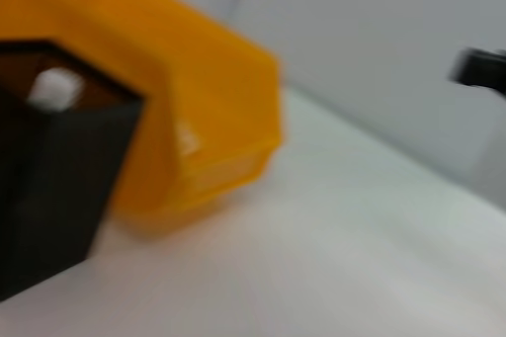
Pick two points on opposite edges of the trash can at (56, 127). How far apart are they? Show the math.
Actual size ≈ 12.6 cm
Endpoints: (56, 46), (56, 273)
Size in the image = 273 - 46 = 227 px
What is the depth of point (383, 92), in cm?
84.9
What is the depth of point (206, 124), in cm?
50.9
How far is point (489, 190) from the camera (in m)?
2.659
